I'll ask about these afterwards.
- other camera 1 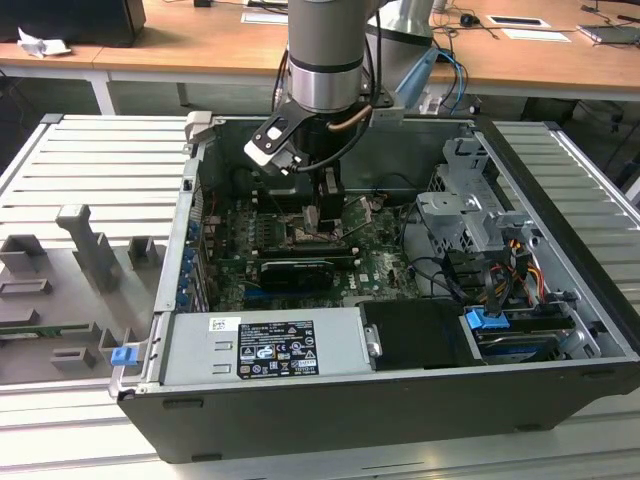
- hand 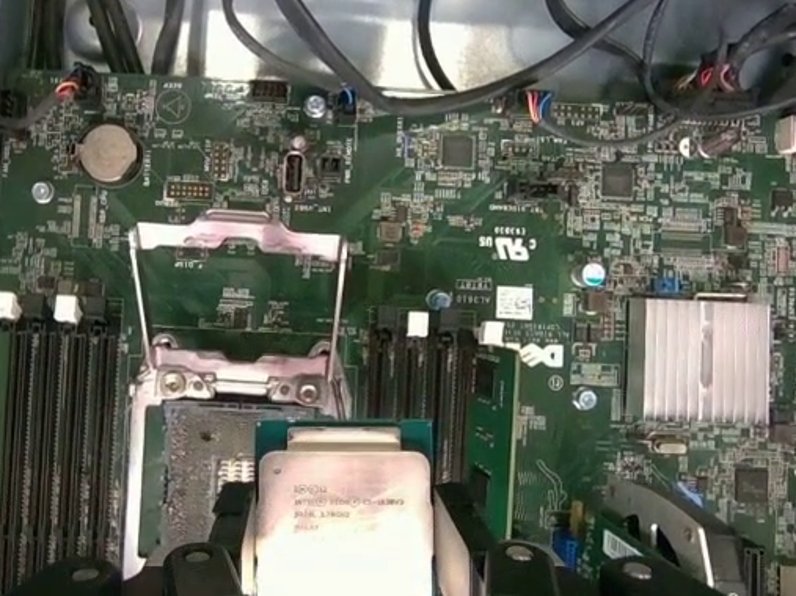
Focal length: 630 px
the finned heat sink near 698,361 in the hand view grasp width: 46 millimetres.
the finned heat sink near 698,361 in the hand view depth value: 208 millimetres.
